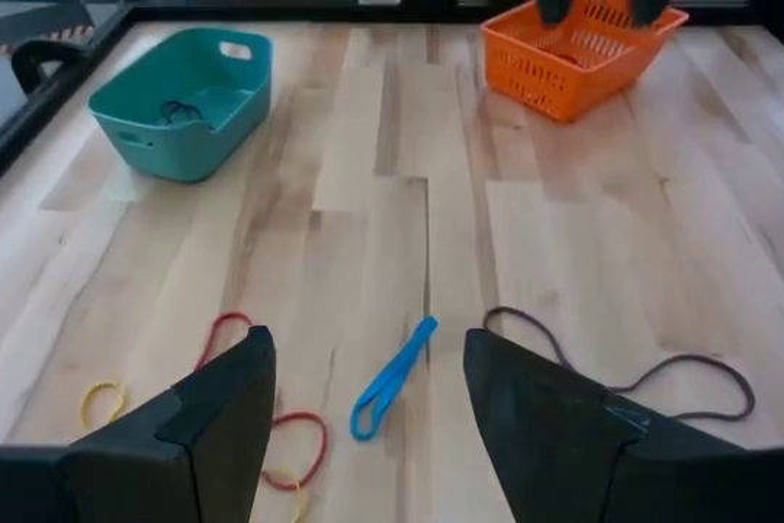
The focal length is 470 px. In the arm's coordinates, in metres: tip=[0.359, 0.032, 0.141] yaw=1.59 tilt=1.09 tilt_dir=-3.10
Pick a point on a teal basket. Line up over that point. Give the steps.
Teal basket: at (183, 100)
Going straight down, the gripper lands at: (364, 521)
Error right in the image ≈ -0.157 m
Error up in the image ≈ 0.359 m
Image right, in the arm's axes = (cos(yaw), sin(yaw)) = (cos(1.59), sin(1.59)) = (-0.019, 1.000)
Image up, in the arm's axes = (-sin(yaw), cos(yaw)) = (-1.000, -0.019)
Move = error right × image right + error up × image up = -0.157 × (-0.019, 1.000) + 0.359 × (-1.000, -0.019) = (-0.356, -0.164) m
Target = tip + move = (0.359, 0.032) + (-0.356, -0.164) = (0.003, -0.132) m
Length of the move = √((-0.356)² + (-0.164)²) = 0.392 m
Already lined up (within 0.02 m)? 0.392 ≥ 0.02, so no
